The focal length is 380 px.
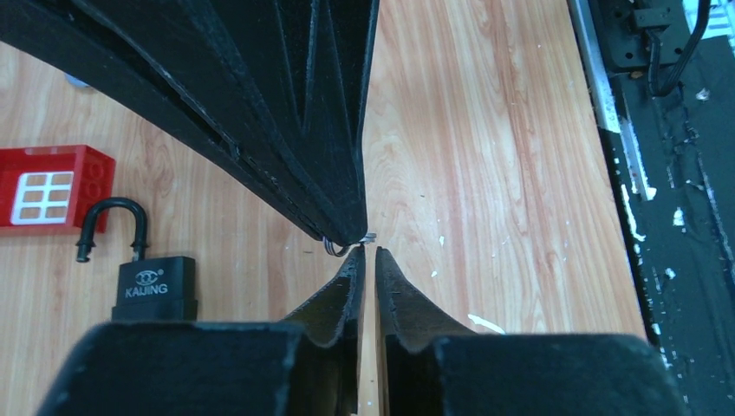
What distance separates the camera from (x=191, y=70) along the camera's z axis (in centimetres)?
6.2

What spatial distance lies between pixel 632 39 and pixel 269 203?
0.357 metres

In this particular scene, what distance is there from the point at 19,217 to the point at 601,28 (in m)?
0.514

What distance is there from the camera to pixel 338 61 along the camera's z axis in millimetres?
98

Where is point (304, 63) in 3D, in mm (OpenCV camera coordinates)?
(-15, -32, 81)

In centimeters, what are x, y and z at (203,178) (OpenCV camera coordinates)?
(-14.1, -2.7, 30.8)

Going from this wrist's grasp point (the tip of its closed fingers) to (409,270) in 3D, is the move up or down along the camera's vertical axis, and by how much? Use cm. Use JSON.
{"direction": "down", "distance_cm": 2.8}

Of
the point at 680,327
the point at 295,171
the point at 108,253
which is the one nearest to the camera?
the point at 295,171

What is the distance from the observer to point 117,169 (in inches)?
12.34

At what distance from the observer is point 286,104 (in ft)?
0.249

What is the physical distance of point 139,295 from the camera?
262 mm

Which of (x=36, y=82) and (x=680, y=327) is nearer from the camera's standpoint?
(x=680, y=327)

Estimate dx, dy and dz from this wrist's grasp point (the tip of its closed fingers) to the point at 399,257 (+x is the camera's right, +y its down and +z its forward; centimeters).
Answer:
(2.0, 1.8, 13.8)

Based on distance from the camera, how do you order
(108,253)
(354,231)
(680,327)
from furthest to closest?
1. (108,253)
2. (680,327)
3. (354,231)

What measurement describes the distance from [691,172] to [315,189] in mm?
333

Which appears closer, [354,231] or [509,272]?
[354,231]

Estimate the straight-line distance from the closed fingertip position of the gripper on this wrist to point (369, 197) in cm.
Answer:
15.2

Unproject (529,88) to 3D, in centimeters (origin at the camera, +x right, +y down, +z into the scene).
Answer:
(13.1, -10.4, 31.5)

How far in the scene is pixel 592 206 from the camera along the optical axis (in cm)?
29.0

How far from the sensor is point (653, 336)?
269mm

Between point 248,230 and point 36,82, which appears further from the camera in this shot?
point 36,82

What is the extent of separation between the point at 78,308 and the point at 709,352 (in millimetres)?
469

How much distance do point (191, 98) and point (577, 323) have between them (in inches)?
11.46

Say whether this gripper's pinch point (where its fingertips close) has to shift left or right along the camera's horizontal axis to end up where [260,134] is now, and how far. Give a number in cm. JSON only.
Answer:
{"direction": "left", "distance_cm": 2.1}

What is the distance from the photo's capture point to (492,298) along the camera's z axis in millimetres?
278

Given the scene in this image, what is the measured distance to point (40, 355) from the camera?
28.2 cm
